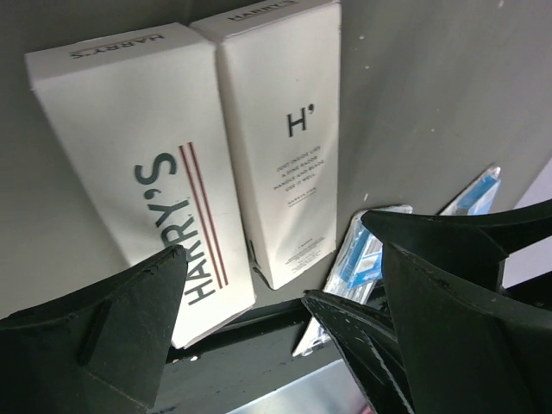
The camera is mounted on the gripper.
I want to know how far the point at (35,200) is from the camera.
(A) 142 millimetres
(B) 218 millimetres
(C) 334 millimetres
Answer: (A)
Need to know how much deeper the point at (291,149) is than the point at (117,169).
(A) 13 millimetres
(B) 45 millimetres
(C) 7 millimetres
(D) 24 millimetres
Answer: (B)
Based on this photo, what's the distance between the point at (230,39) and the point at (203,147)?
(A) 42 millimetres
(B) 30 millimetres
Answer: (A)
